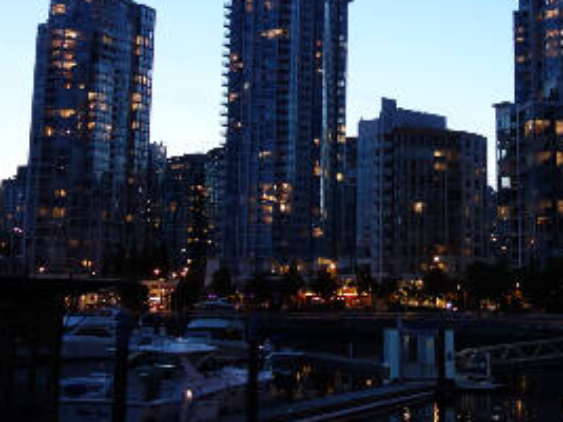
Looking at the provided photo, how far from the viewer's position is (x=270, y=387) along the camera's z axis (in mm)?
73907

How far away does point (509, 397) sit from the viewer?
208 feet

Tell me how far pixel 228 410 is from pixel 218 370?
129 inches

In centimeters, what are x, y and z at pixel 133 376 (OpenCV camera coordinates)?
(-637, 724, 4697)

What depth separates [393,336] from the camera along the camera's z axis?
235 feet

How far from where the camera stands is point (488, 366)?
231 ft

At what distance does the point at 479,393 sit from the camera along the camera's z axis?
6524cm

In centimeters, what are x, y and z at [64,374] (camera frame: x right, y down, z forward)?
(-1528, 1157, 7686)

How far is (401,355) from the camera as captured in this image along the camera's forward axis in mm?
70528

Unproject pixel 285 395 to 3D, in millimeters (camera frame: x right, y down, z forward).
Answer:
(422, 12063, 68476)

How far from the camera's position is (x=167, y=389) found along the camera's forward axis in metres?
47.0

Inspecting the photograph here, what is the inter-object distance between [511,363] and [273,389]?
17840 mm

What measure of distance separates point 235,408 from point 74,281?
18.5 meters

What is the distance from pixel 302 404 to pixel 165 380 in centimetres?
770

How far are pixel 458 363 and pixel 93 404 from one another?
117 ft

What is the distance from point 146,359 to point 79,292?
15.1 meters

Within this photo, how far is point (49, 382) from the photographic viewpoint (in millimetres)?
38731

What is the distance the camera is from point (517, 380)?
75784 millimetres
